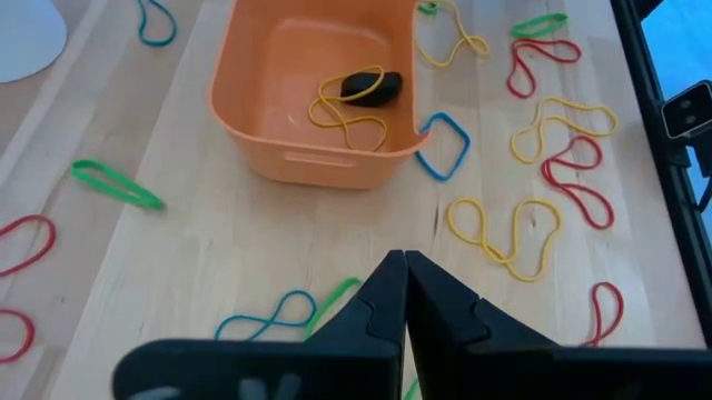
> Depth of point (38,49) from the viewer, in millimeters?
285 mm
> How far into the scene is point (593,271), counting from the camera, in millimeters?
300 mm
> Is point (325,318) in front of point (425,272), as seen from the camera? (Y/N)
N
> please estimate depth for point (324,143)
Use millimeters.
305 mm
